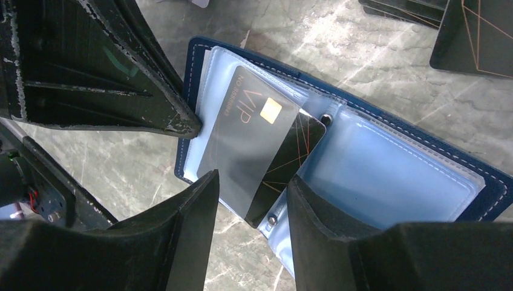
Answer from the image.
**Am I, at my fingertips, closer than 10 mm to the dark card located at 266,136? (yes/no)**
No

